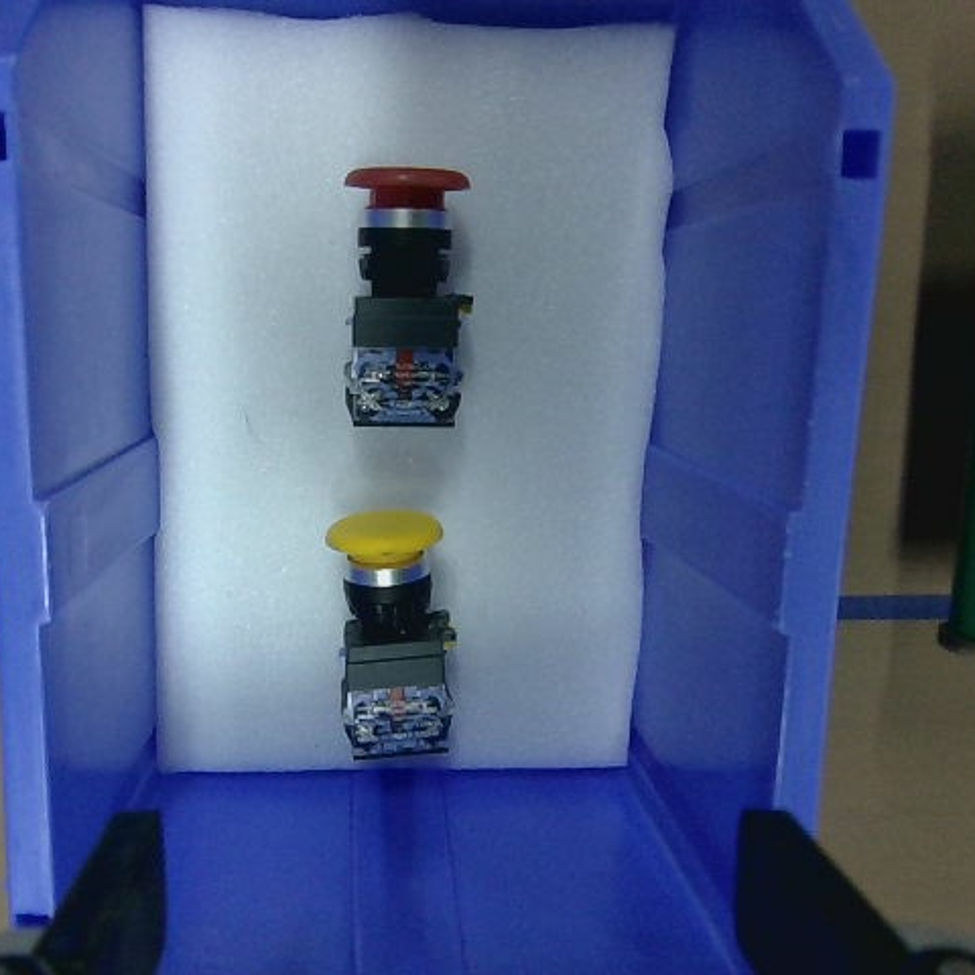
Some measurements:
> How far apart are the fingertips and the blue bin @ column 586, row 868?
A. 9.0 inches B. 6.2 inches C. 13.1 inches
B.
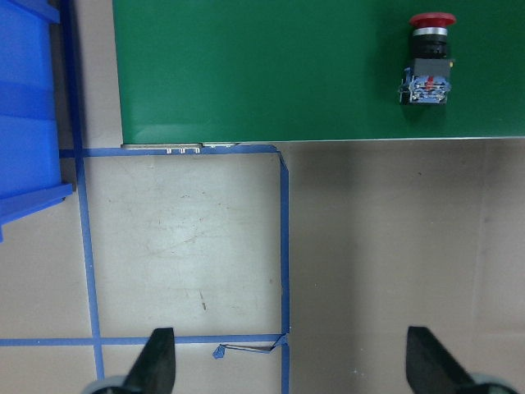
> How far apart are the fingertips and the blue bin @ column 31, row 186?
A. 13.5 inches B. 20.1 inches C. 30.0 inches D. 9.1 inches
A.
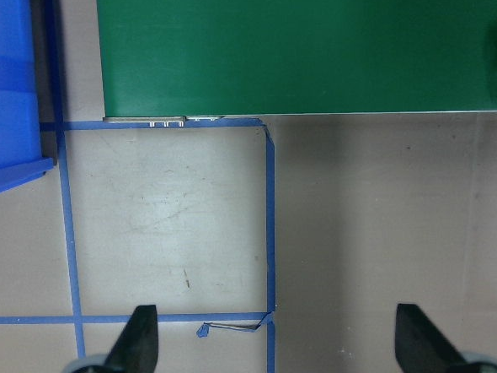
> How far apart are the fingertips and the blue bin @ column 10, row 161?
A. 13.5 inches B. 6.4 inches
A.
